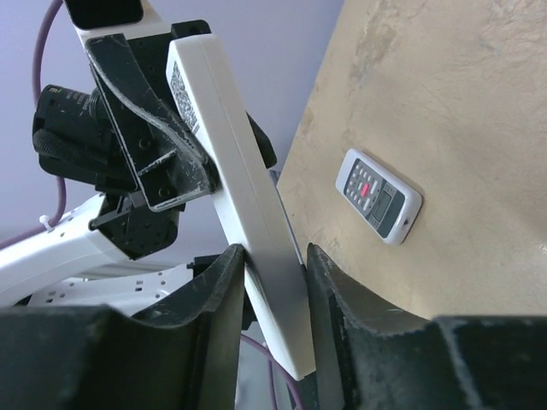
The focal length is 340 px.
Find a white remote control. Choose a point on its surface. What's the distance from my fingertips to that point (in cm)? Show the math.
Where the fingertips would meet: at (277, 250), depth ≈ 14.9 cm
White remote control: at (386, 202), depth ≈ 31.1 cm
Ahead = object depth − fingertip depth = 31.1 − 14.9 = 16.2 cm
Right of the fingertips ≈ 10.0 cm
Down from the fingertips ≈ -2.5 cm
Total distance = √(ahead² + right² + down²) = √(16.2² + 10.0² + (-2.5)²) = 19.2 cm
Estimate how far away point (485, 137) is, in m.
0.242
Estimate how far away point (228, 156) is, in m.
0.132
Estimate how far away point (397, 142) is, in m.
0.336
